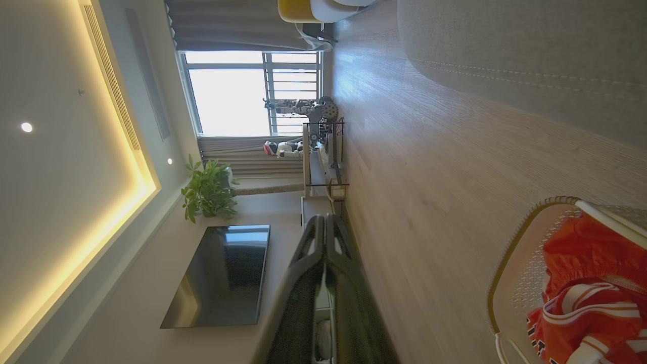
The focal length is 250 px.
Between the surface at (244, 221) and the surface at (60, 35), what's the distance? Tell me briefly. Just about 261 centimetres.
does the surface at (182, 180) sit closer to the lens than the surface at (409, 294) does no
Tell me how far into the scene the surface at (94, 61) sits, measured from the camera. Tell me briefly. I'd say 270 centimetres.
Find the depth of the surface at (399, 192). Tell me briefly. Somewhere near 126 centimetres.
